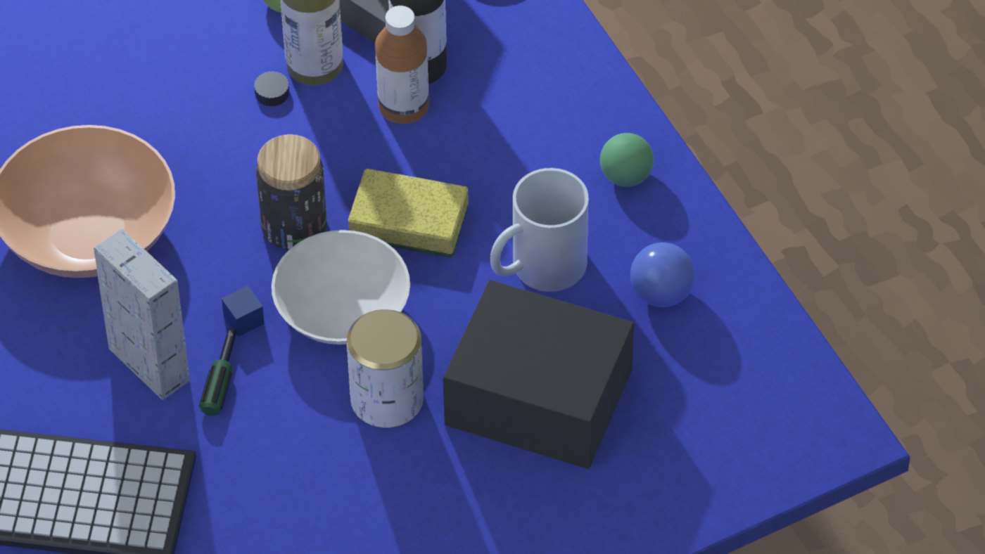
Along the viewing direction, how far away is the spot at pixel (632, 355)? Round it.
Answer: ~12 ft
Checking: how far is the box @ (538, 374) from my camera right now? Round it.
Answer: ~12 ft
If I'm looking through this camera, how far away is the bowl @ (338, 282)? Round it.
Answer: ~13 ft
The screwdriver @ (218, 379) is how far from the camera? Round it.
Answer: ~12 ft
